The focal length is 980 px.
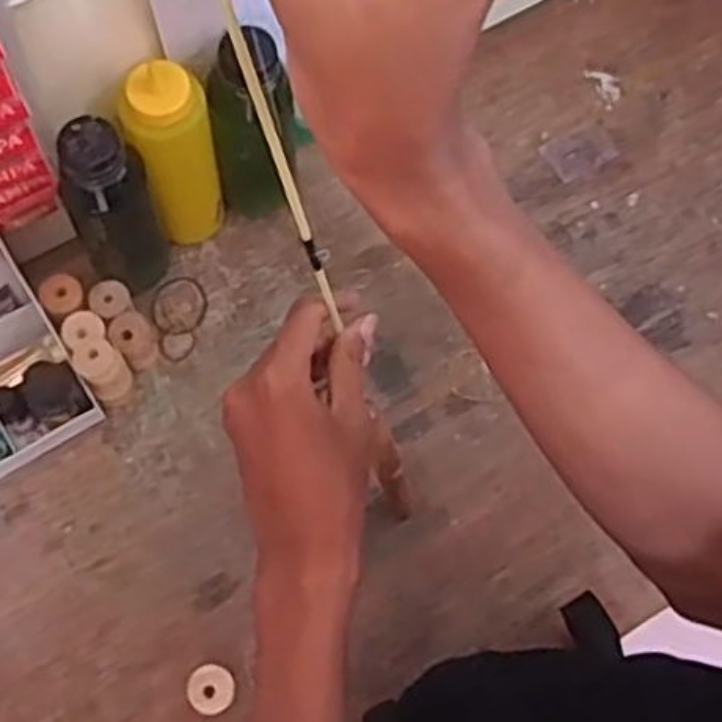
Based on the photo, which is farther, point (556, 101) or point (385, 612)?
point (556, 101)

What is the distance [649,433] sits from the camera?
0.395m

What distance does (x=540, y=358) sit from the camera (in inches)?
14.70

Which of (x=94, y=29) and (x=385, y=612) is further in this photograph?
(x=385, y=612)

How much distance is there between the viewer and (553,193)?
846mm

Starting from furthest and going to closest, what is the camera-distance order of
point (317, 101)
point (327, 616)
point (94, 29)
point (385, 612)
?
point (385, 612), point (94, 29), point (327, 616), point (317, 101)

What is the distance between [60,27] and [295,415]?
303 mm

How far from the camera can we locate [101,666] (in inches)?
27.49

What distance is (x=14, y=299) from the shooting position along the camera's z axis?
27.81 inches

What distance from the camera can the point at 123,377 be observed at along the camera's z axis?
0.742 m

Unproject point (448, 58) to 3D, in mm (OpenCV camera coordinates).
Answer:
(25, -90, 293)

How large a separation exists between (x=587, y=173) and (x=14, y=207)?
0.475 meters

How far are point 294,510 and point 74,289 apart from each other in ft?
1.166

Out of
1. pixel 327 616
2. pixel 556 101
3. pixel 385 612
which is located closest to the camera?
pixel 327 616

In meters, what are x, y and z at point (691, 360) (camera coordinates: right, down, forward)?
(0.265, -0.001, 0.801)

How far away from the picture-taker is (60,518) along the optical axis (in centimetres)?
73.8

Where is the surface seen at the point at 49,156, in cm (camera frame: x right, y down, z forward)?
(-20.9, -13.7, 64.6)

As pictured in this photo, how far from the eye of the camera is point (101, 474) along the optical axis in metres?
0.753

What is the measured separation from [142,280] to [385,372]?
205mm

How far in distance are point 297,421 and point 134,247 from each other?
0.307 m

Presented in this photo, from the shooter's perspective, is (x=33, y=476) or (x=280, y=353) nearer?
(x=280, y=353)

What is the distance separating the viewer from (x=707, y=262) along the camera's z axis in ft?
2.725

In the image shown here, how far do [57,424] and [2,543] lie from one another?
0.097 meters
